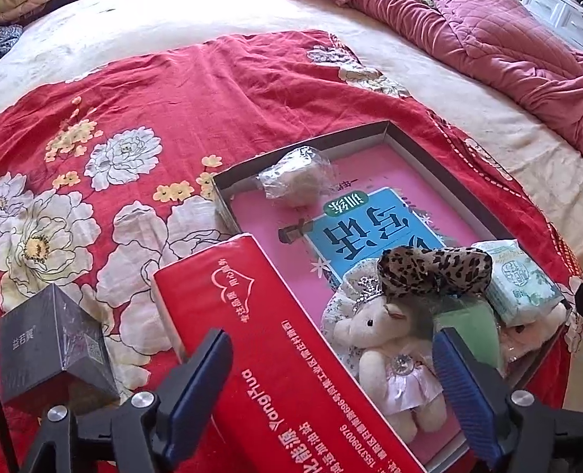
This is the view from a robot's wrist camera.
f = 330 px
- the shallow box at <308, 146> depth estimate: 30.7 centimeters
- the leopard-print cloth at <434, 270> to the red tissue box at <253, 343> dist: 11.9 centimeters
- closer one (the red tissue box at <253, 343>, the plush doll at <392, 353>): The red tissue box
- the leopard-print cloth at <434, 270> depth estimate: 19.0 centimeters
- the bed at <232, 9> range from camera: 70.9 centimeters
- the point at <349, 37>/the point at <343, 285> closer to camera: The point at <343, 285>
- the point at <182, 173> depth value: 33.8 centimeters
